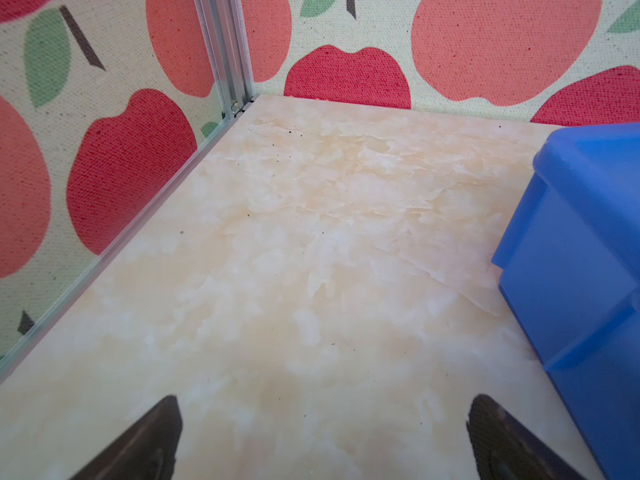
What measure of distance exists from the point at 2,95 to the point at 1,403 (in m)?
0.18

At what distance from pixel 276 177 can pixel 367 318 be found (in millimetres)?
160

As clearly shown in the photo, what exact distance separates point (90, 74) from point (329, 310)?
0.27 m

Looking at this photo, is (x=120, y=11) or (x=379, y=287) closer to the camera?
(x=379, y=287)

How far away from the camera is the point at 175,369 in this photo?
6.72 inches

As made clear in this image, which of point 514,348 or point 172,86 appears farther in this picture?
point 172,86

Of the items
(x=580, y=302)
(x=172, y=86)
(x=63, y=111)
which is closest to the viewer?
(x=580, y=302)

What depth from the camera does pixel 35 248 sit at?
0.24 metres

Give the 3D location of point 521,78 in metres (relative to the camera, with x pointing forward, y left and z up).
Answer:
(0.350, -0.244, 0.183)

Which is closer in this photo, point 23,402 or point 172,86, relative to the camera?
point 23,402

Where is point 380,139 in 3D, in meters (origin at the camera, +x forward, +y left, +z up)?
(0.323, -0.067, 0.103)

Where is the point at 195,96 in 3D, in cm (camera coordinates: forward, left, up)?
(38.8, 16.1, 17.5)

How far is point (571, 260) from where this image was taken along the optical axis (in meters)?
0.13

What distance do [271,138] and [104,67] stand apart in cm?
15.6

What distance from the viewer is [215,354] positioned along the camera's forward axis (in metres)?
0.17

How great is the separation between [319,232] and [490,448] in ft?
0.57

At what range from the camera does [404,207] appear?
0.25 meters

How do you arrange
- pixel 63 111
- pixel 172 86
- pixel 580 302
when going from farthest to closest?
pixel 172 86 → pixel 63 111 → pixel 580 302

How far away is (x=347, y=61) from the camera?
39.2 centimetres

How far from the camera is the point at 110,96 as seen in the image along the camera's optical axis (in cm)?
27.6

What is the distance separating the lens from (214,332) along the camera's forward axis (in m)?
0.18

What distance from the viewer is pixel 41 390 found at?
0.17 meters

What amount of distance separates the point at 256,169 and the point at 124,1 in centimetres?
18.2
